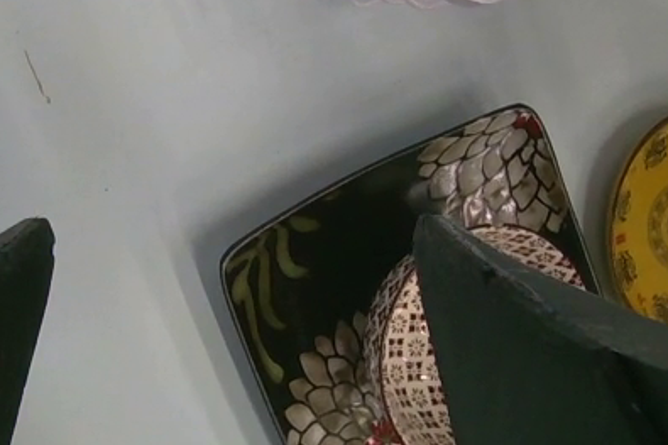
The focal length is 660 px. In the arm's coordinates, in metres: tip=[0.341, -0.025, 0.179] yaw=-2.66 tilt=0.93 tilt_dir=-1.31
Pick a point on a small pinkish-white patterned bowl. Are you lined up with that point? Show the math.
Small pinkish-white patterned bowl: pixel (405, 378)
Where the gripper would land, going straight down: (135, 200)
Gap right in the image: about 0.103 m
Gap up in the image: about -0.072 m
Image right, in the arm's axes = (cos(yaw), sin(yaw)) = (cos(-2.66), sin(-2.66)) = (-0.886, -0.463)
Image up, in the arm's axes = (-sin(yaw), cos(yaw)) = (0.463, -0.886)
Move = gap right * image right + gap up * image up = 0.103 * (-0.886, -0.463) + (-0.072) * (0.463, -0.886) = (-0.125, 0.016) m
New position = tip + move = (0.341, -0.025) + (-0.125, 0.016) = (0.216, -0.009) m
Distance to move = sqrt((-0.125)^2 + 0.016^2) = 0.126 m
Lined up (within 0.02 m)? 0.126 >= 0.02, so no
